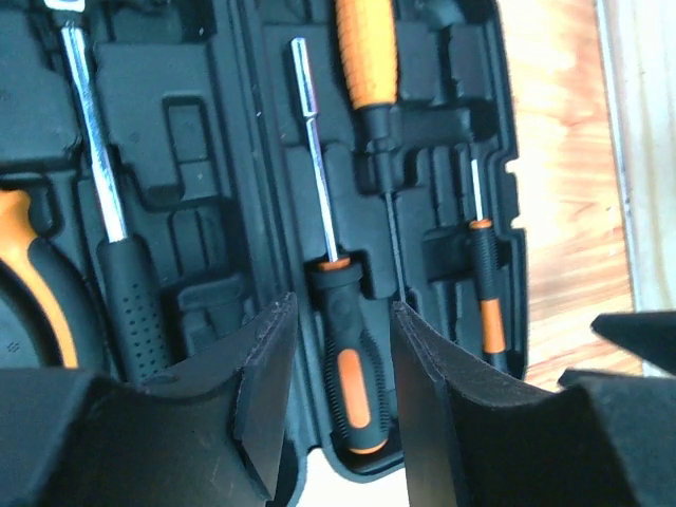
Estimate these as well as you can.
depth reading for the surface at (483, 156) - 9.2 inches
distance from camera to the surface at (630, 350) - 8.7 inches
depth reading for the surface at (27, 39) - 5.3 inches
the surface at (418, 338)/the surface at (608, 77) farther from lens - the surface at (608, 77)
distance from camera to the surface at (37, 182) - 5.6 inches
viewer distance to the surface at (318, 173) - 7.3 inches
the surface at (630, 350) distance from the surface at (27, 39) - 11.8 inches
